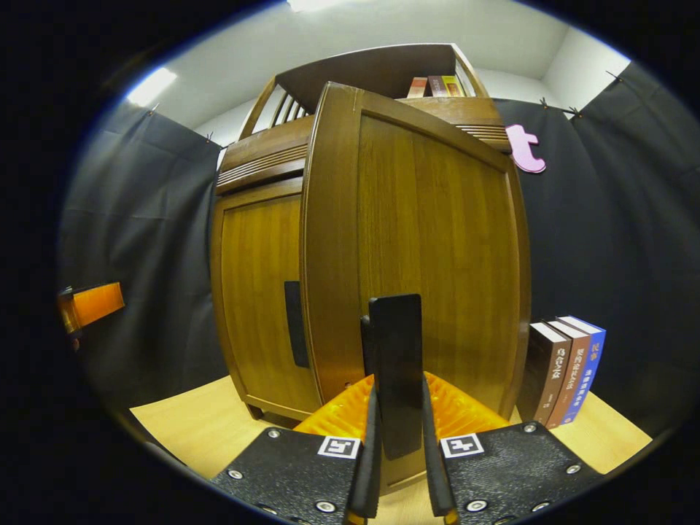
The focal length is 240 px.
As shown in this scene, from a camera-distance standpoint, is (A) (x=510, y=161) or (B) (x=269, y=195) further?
(B) (x=269, y=195)

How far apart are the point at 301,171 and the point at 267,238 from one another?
0.14 metres

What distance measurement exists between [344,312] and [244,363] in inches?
16.31

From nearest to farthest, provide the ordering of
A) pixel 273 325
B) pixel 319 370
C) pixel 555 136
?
pixel 319 370 → pixel 273 325 → pixel 555 136

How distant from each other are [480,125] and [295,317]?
1.479 ft

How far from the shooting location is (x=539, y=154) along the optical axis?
25.32 inches

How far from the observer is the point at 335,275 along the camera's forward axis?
0.16 metres

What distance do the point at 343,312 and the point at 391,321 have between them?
0.05m

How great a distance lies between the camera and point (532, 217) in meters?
0.66

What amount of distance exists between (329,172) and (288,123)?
1.256ft

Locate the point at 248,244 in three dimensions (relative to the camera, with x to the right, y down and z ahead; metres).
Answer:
(-0.195, -0.039, 0.415)

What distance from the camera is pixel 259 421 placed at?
469mm

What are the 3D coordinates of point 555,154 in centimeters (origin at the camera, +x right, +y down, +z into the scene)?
(85.6, -56.3, 60.8)

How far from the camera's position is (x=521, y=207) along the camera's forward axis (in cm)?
26.2

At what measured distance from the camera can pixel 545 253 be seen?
639 mm

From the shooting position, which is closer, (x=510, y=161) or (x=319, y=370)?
(x=319, y=370)

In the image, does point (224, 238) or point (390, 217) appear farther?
point (224, 238)

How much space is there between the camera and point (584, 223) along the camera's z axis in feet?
1.84

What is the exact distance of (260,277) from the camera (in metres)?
0.40

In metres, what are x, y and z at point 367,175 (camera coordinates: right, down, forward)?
(0.012, -0.082, 0.182)

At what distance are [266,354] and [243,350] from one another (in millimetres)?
69

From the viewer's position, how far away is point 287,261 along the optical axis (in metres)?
0.38

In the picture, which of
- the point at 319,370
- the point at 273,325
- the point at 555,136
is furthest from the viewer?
the point at 555,136
